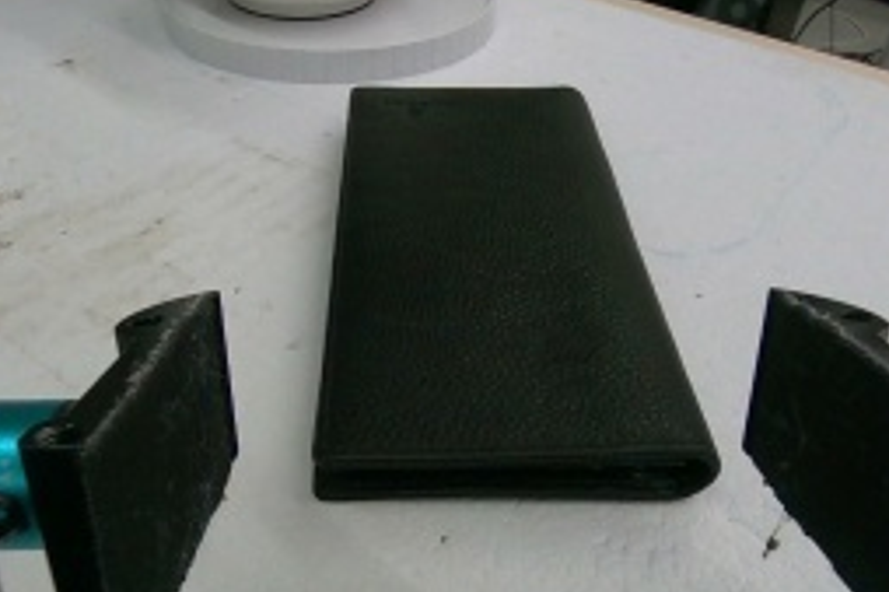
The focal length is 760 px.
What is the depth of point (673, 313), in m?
0.233
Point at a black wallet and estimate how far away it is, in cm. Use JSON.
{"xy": [505, 390], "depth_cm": 18.4}
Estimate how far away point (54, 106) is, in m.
0.312
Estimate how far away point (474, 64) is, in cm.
35.5
